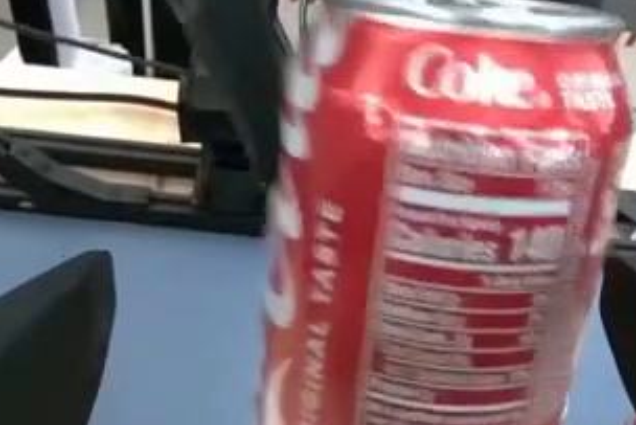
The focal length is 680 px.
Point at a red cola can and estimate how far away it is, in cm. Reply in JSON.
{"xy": [455, 120], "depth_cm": 10.0}
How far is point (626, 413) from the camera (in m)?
0.471
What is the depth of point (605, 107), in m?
0.103
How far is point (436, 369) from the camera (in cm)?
11.0
